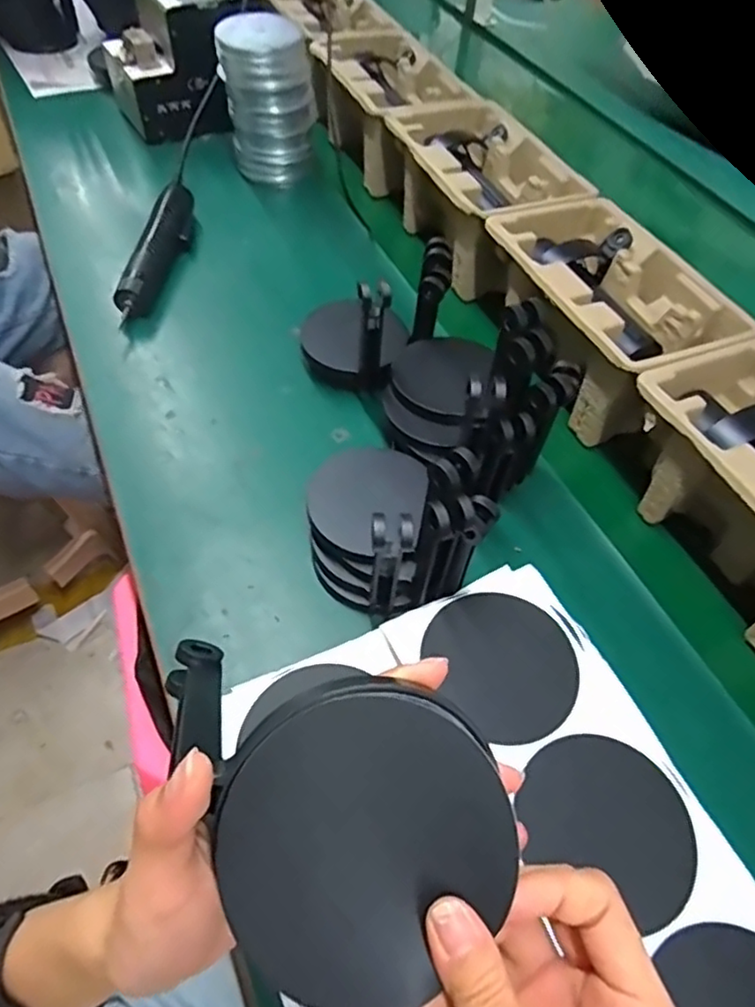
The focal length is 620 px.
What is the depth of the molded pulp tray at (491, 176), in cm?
69.7
